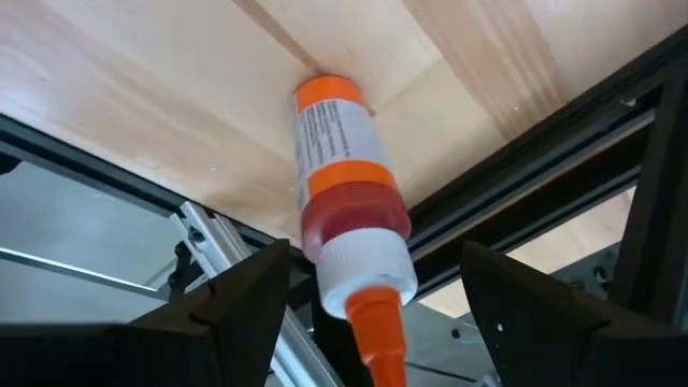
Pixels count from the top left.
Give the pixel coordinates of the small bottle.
<344, 204>
